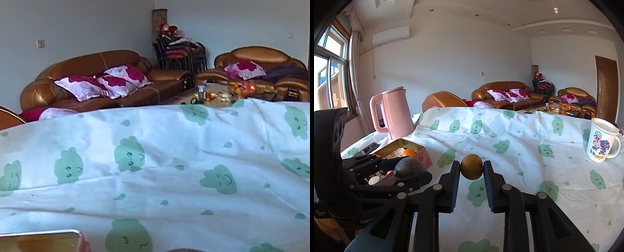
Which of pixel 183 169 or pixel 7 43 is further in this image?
pixel 7 43

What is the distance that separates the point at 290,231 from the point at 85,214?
0.703 feet

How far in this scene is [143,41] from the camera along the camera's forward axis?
4377mm

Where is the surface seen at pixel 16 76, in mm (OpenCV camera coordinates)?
(-1383, -574, 2482)

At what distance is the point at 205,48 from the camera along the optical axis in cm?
440.3

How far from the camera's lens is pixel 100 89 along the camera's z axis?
2.52 m

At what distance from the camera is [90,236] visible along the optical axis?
242 millimetres

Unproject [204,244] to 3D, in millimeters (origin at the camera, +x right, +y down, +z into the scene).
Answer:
(43, 103, 219)

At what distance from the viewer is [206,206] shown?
27.8cm

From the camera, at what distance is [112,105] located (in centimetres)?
236.1

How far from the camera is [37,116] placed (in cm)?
151.3

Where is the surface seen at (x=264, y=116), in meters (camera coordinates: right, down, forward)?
(0.177, -0.021, 0.423)

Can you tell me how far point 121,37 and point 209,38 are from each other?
1428 millimetres

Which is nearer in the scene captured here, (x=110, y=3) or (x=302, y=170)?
(x=302, y=170)

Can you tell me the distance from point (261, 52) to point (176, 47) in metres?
1.25

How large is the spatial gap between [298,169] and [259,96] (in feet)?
6.28

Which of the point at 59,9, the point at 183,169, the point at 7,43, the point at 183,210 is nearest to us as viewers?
the point at 183,210

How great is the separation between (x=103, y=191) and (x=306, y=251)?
24.2cm

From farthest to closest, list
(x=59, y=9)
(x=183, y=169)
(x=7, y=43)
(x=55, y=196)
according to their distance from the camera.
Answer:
(x=59, y=9), (x=7, y=43), (x=183, y=169), (x=55, y=196)

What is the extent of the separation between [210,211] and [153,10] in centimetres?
479.5

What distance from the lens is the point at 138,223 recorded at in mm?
251

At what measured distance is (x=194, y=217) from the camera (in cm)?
25.9
